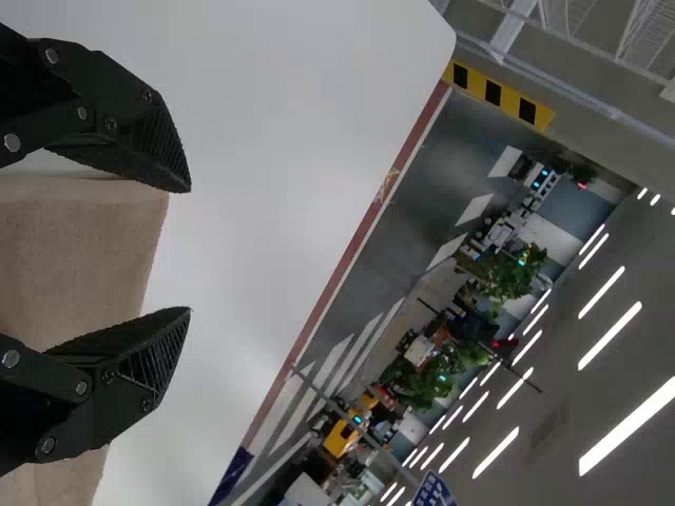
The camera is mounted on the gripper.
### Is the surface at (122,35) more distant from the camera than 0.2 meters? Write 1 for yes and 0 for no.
1

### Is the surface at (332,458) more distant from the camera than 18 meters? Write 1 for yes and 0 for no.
0

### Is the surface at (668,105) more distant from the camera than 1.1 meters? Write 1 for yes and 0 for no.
1

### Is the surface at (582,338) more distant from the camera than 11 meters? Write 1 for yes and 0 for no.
0

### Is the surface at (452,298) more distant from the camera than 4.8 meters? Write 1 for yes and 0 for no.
1

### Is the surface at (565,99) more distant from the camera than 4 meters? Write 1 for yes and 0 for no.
0

